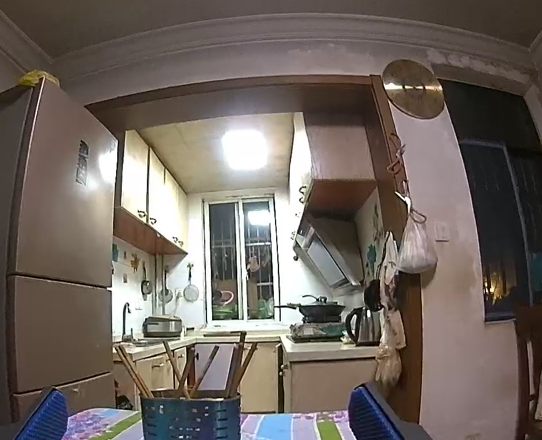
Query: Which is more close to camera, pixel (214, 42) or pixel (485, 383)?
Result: pixel (485, 383)
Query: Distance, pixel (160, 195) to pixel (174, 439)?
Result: 2.56 metres
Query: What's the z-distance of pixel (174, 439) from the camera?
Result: 0.41 metres
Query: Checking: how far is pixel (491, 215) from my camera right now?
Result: 1.58 metres
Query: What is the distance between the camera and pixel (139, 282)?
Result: 3.13 metres
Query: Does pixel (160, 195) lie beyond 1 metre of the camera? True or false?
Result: true
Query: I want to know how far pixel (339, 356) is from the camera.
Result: 1.60 metres
